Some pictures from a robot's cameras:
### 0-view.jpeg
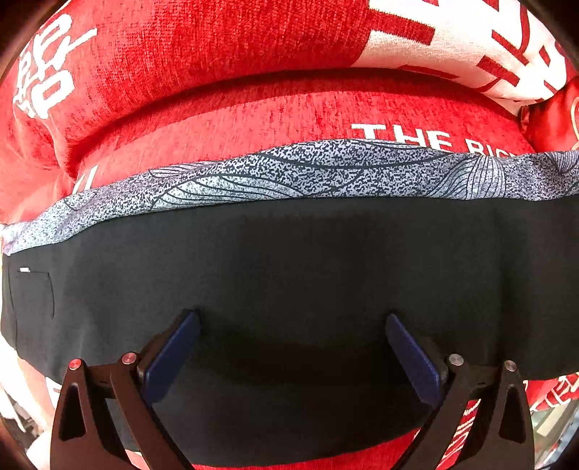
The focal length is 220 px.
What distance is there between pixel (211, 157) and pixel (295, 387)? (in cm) approximately 20.6 cm
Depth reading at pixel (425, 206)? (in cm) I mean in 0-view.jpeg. approximately 14.6 cm
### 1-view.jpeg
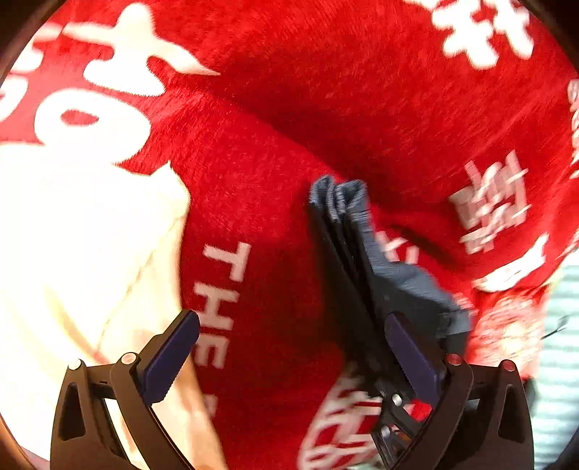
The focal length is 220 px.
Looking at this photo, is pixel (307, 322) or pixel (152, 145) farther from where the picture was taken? pixel (307, 322)
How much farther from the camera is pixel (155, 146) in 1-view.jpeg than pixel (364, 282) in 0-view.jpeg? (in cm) 2.7 cm
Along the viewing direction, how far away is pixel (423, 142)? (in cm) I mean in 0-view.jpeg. approximately 19.3 cm
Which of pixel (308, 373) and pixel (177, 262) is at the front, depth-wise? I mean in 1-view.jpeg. pixel (177, 262)
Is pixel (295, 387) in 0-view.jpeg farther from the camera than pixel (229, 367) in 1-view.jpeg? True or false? false
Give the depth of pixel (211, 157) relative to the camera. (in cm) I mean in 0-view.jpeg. approximately 19.7 cm
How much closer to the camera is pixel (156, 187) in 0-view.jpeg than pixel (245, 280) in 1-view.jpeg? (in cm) 3.9 cm
